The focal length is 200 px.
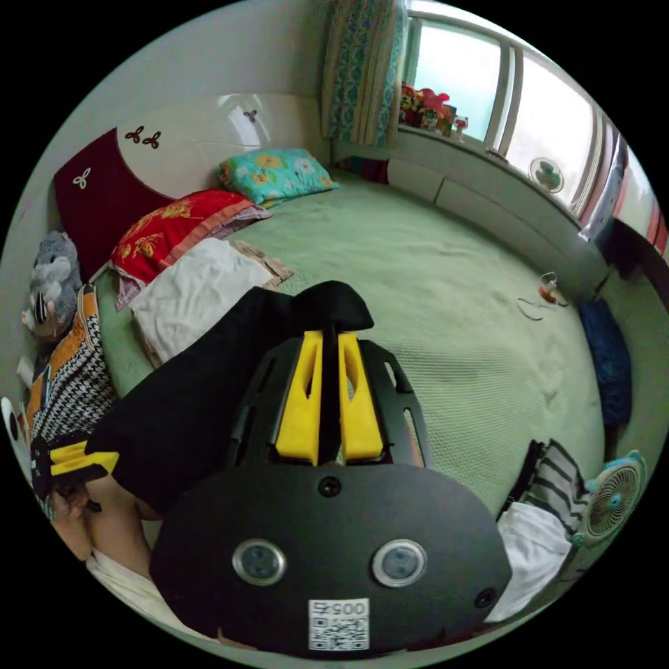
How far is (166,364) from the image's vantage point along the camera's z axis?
31.2cm

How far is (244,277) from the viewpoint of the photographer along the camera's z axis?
441 millimetres

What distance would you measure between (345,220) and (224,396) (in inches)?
30.28

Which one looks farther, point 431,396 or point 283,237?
point 283,237

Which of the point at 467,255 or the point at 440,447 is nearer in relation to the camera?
the point at 440,447

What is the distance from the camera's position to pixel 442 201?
1.032 meters

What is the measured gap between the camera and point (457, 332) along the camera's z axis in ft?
1.436

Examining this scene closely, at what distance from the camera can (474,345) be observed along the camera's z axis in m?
0.420

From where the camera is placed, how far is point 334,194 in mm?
935

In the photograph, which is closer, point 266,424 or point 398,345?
point 266,424

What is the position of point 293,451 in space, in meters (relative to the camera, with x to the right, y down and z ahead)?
(-0.015, 0.038, 0.059)

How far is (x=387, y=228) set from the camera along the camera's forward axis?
2.370ft

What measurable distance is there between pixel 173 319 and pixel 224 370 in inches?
7.79

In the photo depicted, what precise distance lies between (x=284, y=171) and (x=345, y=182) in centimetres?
51.2

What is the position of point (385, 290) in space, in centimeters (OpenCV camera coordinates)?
(12.5, -12.5, 49.2)

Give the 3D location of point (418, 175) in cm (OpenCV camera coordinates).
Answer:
(56.1, -113.0, 100.8)

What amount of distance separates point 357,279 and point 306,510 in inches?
20.26

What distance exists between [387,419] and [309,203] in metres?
1.049

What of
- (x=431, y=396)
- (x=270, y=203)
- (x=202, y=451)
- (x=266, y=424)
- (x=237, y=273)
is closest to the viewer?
(x=266, y=424)

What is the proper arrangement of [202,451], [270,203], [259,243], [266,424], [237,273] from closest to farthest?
[266,424] < [202,451] < [237,273] < [259,243] < [270,203]

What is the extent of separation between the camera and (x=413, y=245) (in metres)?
0.661

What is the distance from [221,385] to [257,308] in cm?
17.0

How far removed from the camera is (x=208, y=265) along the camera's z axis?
17.13 inches
